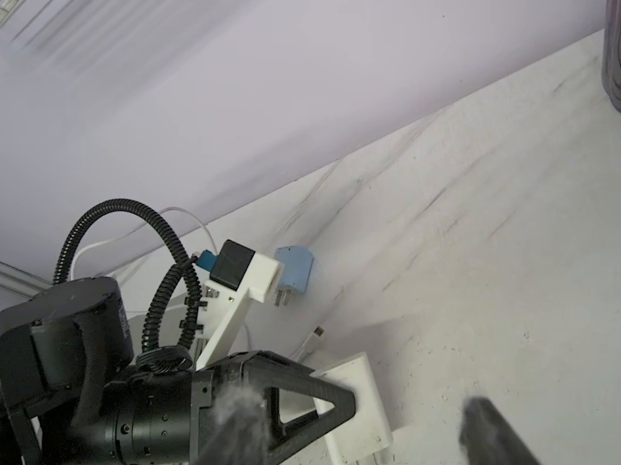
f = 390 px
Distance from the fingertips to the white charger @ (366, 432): 202mm.
